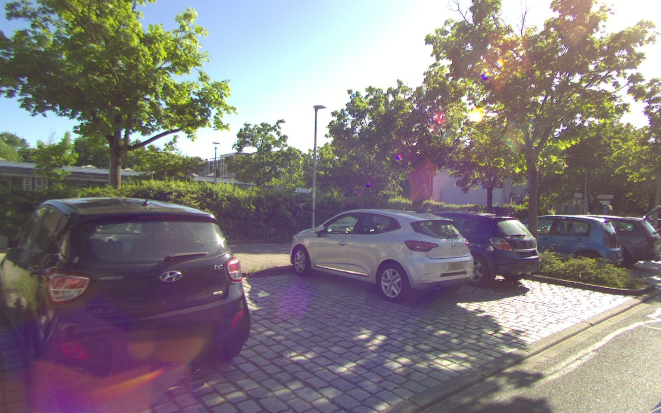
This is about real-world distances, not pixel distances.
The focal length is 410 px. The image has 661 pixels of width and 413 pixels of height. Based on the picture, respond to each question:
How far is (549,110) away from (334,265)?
19.6 ft

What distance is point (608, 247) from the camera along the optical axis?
10269mm

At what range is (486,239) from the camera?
8.07 m

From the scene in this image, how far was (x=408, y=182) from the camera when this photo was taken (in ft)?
74.8

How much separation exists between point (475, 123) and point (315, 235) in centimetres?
714

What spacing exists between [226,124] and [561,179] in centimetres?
2590

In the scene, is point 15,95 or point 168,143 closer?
point 15,95

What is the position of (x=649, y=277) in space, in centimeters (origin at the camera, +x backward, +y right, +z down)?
(-1012, 795, 170)

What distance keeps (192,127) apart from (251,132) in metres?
20.4

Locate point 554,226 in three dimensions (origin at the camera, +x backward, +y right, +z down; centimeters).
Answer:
(-1115, 613, 52)

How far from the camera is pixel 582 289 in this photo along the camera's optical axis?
324 inches

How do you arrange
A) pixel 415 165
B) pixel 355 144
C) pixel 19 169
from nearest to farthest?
pixel 415 165 → pixel 355 144 → pixel 19 169

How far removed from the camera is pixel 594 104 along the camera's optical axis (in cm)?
873

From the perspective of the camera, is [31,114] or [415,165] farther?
[415,165]

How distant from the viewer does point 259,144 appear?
3494 cm

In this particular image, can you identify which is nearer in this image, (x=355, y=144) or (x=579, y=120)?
(x=579, y=120)

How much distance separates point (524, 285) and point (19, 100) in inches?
494

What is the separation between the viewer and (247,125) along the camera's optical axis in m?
33.4

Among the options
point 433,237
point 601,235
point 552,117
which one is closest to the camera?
point 433,237

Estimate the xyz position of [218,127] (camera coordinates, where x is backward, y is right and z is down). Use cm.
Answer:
(-1389, -380, -255)

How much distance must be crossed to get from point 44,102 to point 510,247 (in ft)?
39.4

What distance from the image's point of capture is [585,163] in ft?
90.4

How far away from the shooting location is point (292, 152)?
107ft
